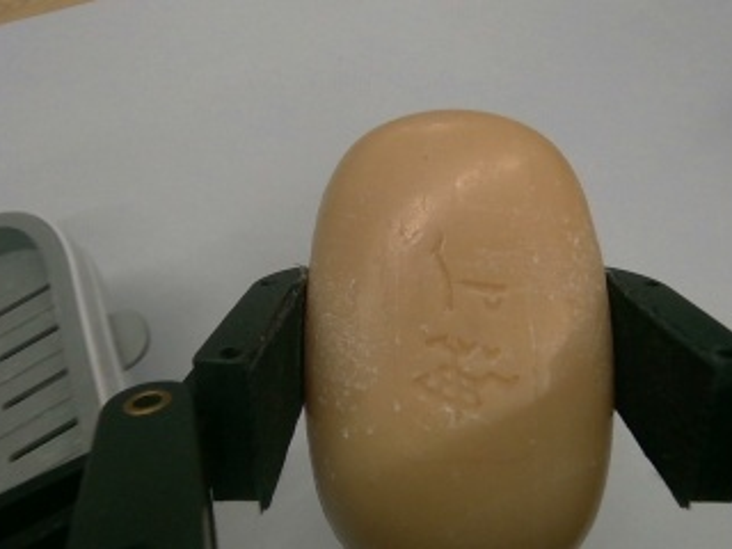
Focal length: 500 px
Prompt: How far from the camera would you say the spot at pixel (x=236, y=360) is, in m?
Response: 0.066 m

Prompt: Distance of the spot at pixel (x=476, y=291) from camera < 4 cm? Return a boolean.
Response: False

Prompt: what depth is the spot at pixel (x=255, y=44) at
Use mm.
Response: 299 mm

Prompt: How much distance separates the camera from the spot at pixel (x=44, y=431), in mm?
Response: 145 mm

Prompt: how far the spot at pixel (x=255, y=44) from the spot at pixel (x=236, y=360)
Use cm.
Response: 28.0 cm

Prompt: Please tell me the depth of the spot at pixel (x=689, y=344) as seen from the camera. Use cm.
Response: 6.6 cm

